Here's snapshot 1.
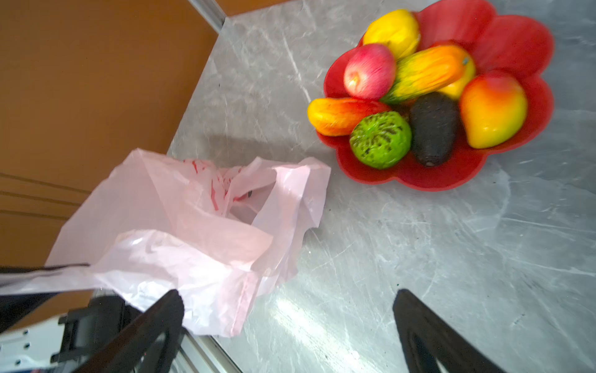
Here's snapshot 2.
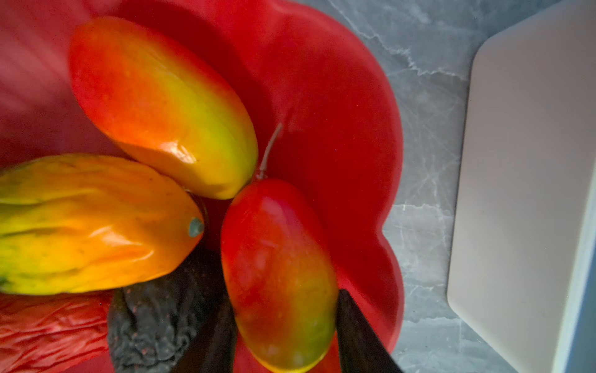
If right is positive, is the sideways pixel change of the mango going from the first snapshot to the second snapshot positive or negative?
negative

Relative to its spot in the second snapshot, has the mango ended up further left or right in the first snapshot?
right

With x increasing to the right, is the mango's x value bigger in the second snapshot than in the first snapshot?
no

